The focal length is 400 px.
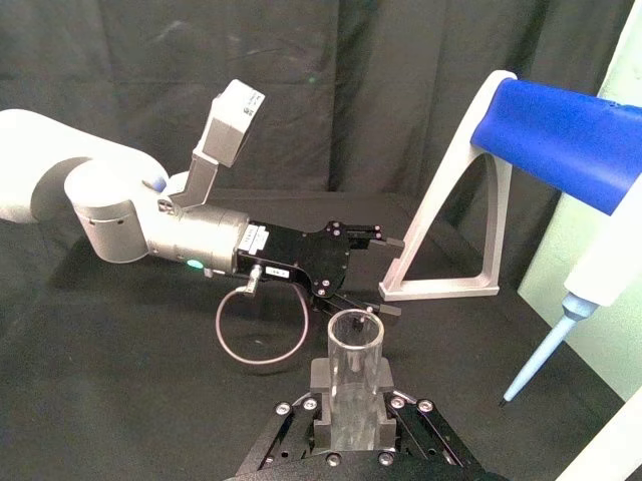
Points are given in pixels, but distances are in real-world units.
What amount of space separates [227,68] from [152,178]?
39.3 centimetres

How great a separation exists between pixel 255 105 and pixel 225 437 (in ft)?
0.85

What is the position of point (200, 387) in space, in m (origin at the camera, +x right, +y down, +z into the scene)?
(-0.110, 0.134, 0.360)

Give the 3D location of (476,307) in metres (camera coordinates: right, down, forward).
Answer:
(0.205, 0.086, 0.515)

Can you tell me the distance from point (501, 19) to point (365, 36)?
23.3 cm

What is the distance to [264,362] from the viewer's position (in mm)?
352

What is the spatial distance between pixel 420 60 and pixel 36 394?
0.73m

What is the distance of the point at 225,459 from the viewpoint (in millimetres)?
305

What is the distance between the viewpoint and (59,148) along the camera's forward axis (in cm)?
35.6

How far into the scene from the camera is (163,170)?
1.288 feet

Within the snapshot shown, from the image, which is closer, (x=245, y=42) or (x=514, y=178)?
(x=245, y=42)

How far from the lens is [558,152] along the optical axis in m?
0.31

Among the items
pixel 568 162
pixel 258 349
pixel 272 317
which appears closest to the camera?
pixel 568 162

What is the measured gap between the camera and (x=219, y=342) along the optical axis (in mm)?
411

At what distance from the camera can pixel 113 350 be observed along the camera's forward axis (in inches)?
15.29

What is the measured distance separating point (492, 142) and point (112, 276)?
1.512 feet

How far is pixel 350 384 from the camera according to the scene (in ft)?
0.42

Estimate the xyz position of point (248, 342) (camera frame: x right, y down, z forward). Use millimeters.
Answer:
(-76, 106, 416)

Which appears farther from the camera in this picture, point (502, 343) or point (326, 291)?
point (502, 343)

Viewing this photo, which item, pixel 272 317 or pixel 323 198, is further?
pixel 323 198

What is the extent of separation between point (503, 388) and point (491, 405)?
30mm

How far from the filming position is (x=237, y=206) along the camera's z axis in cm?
71.4

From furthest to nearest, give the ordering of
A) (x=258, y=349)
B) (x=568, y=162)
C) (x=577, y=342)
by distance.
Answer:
(x=577, y=342) > (x=258, y=349) > (x=568, y=162)
